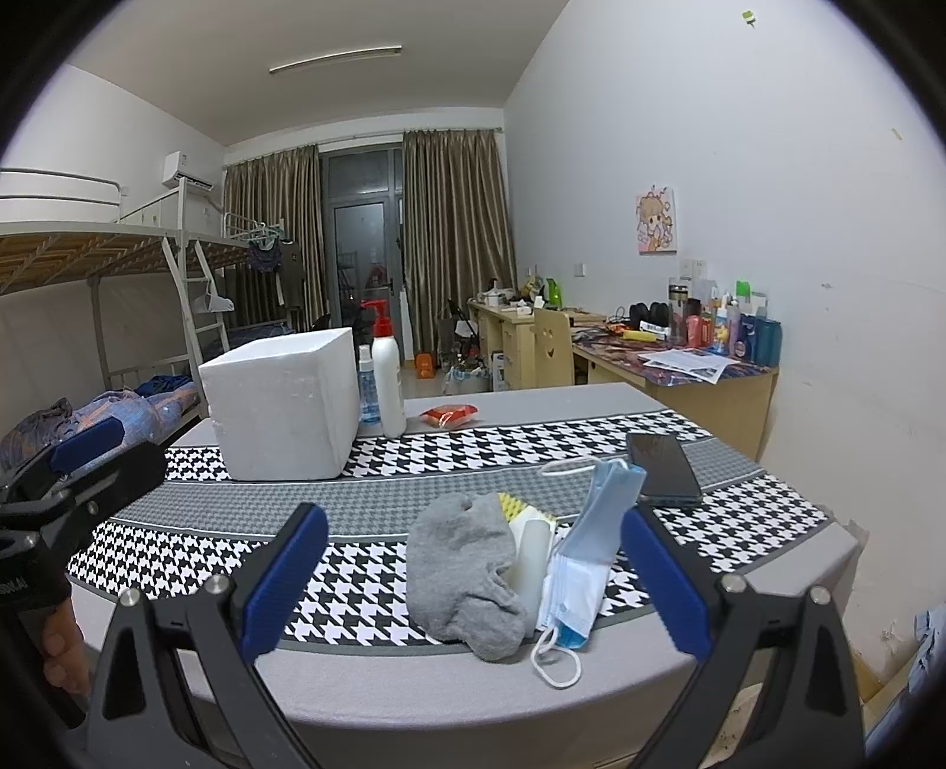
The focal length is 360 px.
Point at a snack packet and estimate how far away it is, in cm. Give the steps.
Pixel: (450, 414)
Edges: (422, 420), (477, 409)
Apparent span = sqrt((477 - 422)^2 + (420 - 409)^2) = 56 px
Real span ≈ 8.8 cm
Distance = focal length * real span / apparent span = 360 * 8.8 / 56 = 56.6 cm
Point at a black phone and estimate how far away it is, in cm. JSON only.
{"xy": [663, 468], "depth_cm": 37.7}
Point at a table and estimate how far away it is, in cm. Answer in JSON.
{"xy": [367, 698], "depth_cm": 15.9}
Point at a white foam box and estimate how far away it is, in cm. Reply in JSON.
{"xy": [284, 409], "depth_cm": 37.9}
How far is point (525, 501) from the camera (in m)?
0.362
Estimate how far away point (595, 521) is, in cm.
24.3
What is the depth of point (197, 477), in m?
0.408
